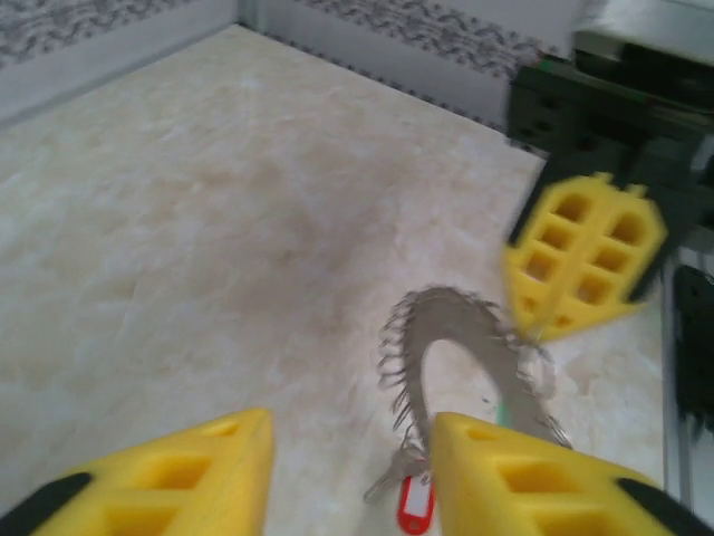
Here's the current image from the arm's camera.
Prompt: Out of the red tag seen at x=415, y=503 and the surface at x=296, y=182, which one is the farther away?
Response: Farther: the surface at x=296, y=182

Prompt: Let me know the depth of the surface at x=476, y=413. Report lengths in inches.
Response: Roughly 13.6 in from the viewpoint.

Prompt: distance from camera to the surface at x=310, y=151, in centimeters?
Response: About 53.3 cm.

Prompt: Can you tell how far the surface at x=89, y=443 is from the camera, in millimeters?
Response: 286 mm or so.

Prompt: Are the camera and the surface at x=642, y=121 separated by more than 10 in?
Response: no

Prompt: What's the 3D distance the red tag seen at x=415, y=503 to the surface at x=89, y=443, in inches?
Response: About 8.7 in.

